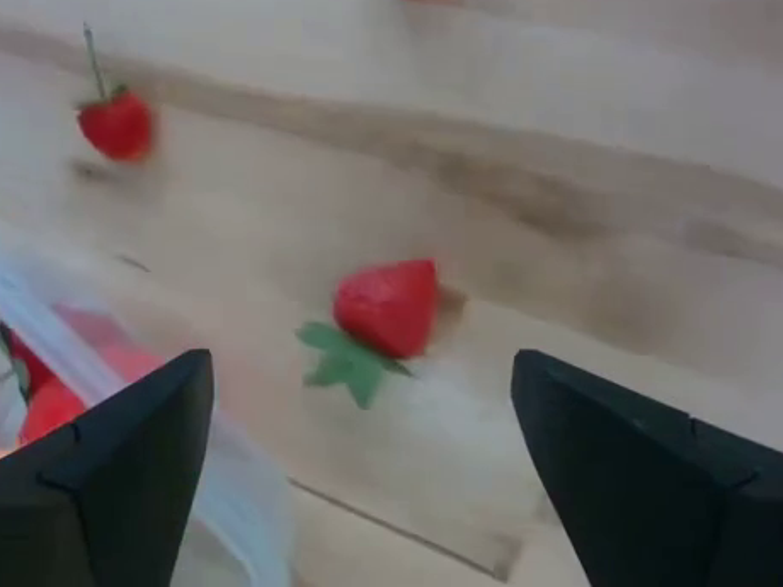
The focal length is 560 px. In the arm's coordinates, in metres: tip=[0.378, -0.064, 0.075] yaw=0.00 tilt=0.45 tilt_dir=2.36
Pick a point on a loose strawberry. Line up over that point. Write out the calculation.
Loose strawberry: pixel (390, 305)
Going straight down, the gripper lands at: (428, 328)
Gap right in the image ~ -0.010 m
Gap up in the image ~ 0.007 m
Image right, in the arm's axes = (cos(yaw), sin(yaw)) = (cos(0.00), sin(0.00)) = (1.000, 0.000)
Image up, in the arm's axes = (-sin(yaw), cos(yaw)) = (0.000, 1.000)
Move = gap right * image right + gap up * image up = -0.010 * (1.000, 0.000) + 0.007 * (0.000, 1.000) = (-0.010, 0.007) m
Target = tip + move = (0.378, -0.064) + (-0.010, 0.007) = (0.368, -0.057) m
Distance to move = sqrt((-0.010)**2 + 0.007**2) = 0.012 m
Lined up before moving (within 0.02 m)? 0.012 < 0.02, so yes
